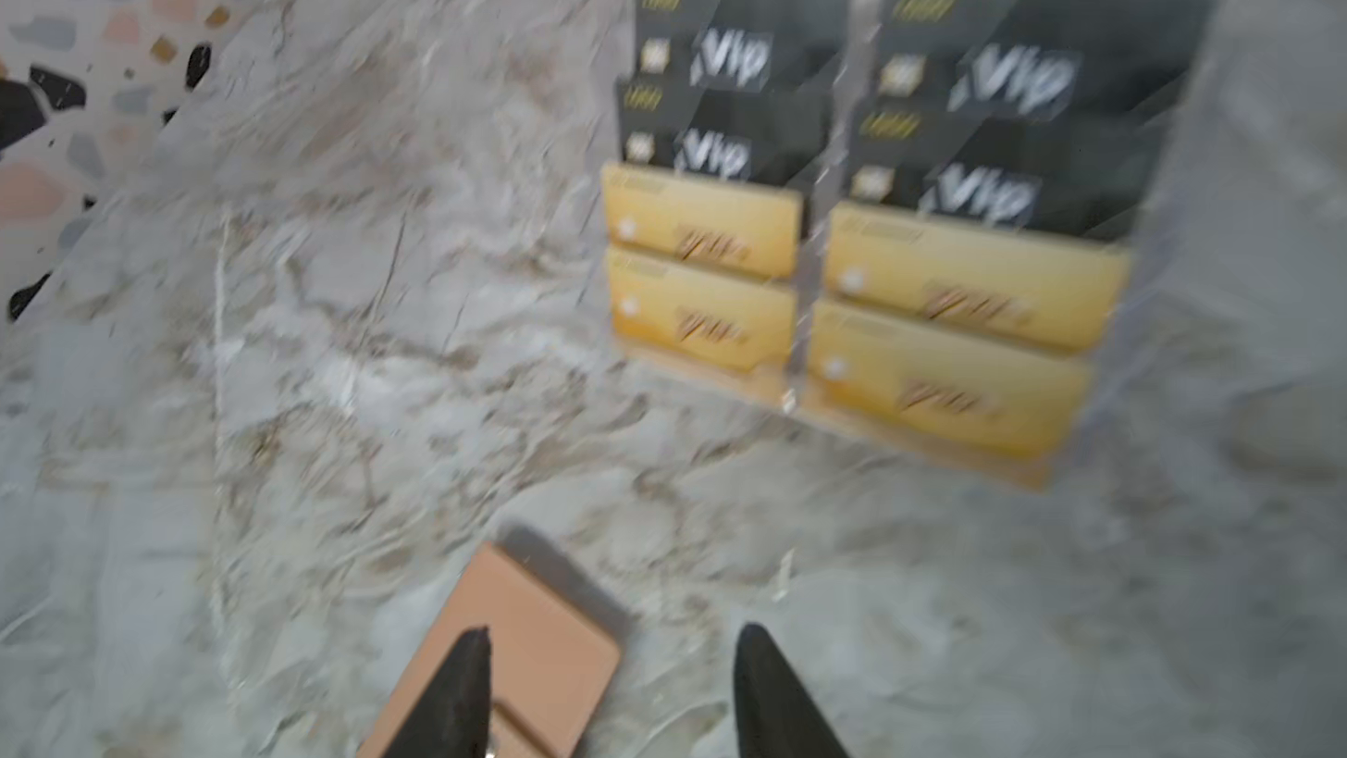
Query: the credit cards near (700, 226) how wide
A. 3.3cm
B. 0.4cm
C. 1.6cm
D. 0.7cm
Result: A
